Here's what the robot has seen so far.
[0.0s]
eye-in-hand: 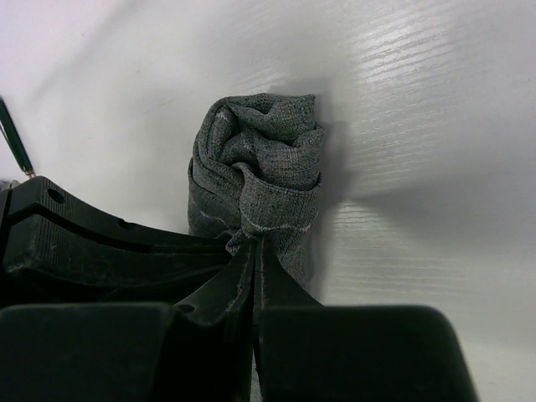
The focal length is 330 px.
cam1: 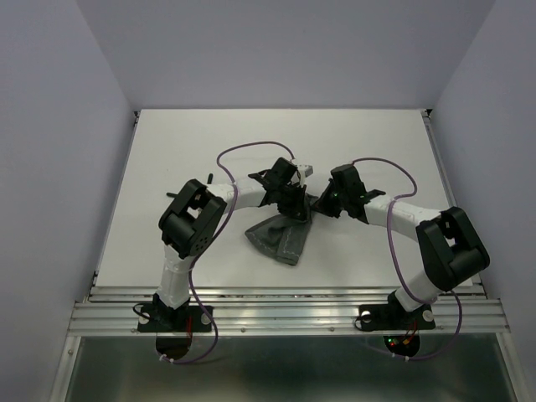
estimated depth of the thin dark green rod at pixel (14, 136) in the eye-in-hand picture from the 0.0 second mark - 34.3 cm
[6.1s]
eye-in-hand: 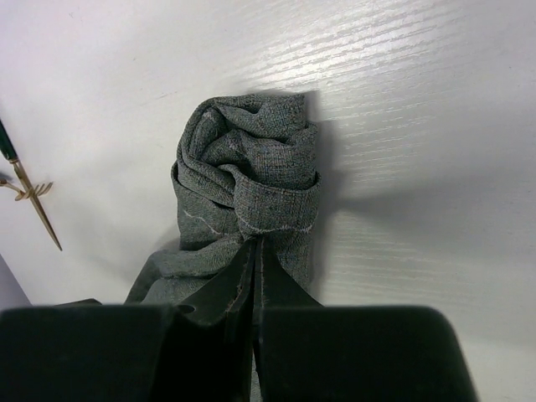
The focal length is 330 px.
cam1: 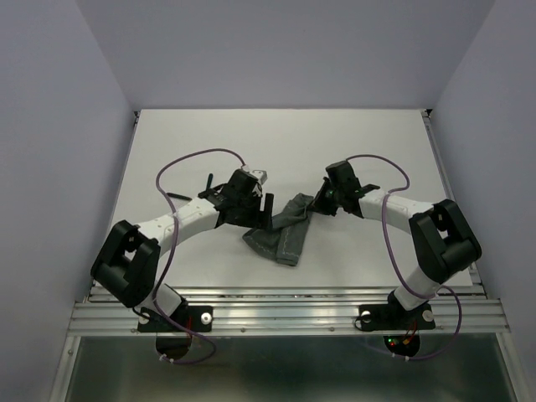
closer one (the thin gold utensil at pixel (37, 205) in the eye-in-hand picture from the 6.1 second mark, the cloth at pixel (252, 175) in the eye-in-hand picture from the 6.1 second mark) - The cloth
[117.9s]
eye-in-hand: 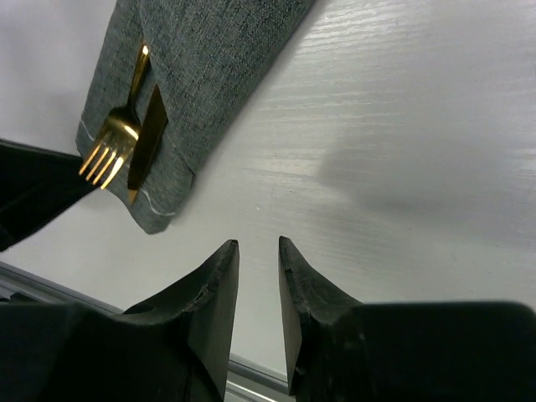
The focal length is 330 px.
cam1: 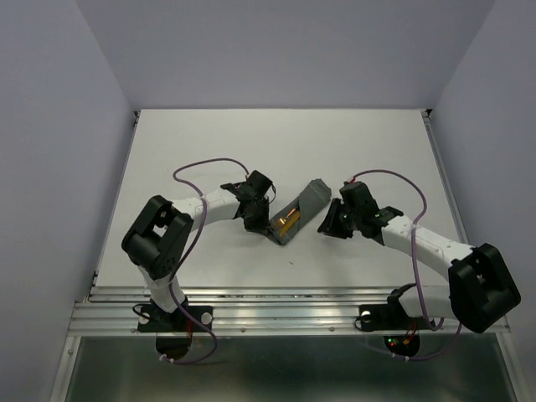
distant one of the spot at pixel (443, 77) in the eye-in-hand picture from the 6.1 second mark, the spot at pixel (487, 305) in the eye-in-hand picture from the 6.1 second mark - The spot at pixel (487, 305) in the eye-in-hand picture from the 6.1 second mark
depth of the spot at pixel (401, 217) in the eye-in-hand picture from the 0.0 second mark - 14.3 cm
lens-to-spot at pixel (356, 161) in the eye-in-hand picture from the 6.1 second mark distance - 13.8 cm
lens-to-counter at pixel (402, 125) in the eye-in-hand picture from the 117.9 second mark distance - 14.7 cm
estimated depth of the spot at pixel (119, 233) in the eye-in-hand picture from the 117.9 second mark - 29.6 cm
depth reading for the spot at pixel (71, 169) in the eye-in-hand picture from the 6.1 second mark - 29.1 cm
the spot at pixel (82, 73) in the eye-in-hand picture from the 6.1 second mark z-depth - 22.1 cm
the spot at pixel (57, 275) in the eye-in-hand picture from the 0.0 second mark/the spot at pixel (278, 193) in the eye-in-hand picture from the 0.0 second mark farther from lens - The spot at pixel (278, 193) in the eye-in-hand picture from the 0.0 second mark
